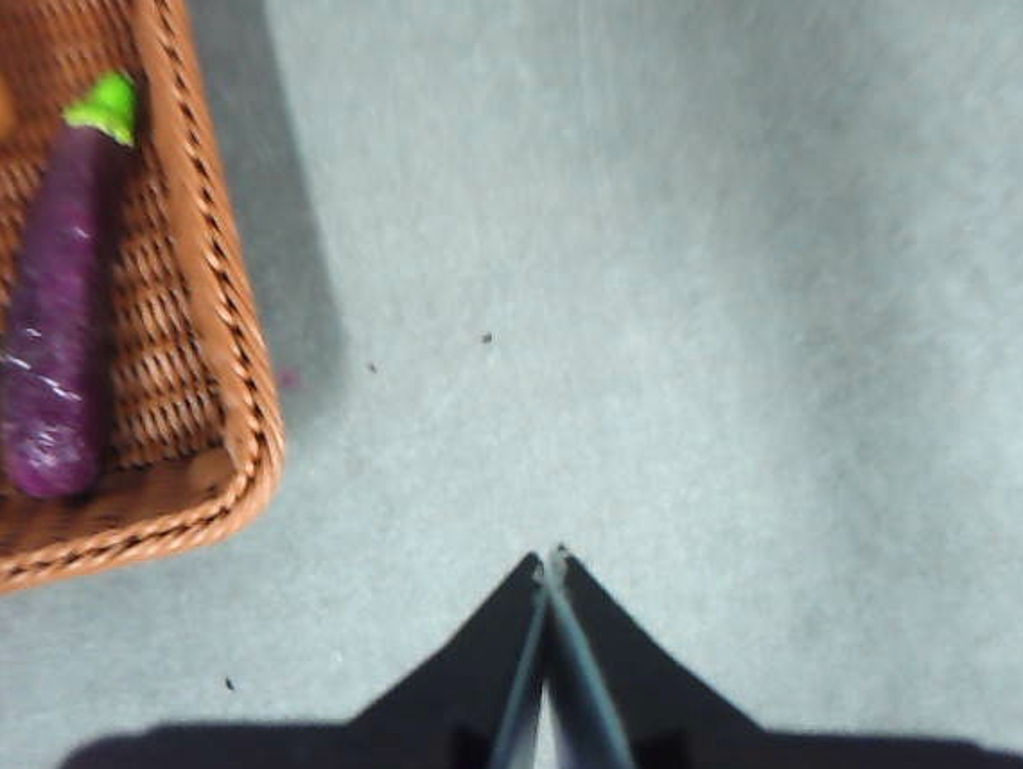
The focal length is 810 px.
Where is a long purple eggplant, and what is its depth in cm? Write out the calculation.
Pixel: (58, 309)
Opposite edges: (44, 499), (80, 100)
Size in the image = sqrt((80 - 44)^2 + (499 - 100)^2) = 401 px
Physical size ≈ 15.4 cm
Depth = focal length * physical size / size in the image = 810 * 15.4 / 401 = 31.1 cm
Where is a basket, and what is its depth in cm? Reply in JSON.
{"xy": [205, 309], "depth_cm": 30.1}
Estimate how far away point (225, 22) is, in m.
0.35
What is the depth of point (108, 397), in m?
0.31
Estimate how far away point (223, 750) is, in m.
0.06
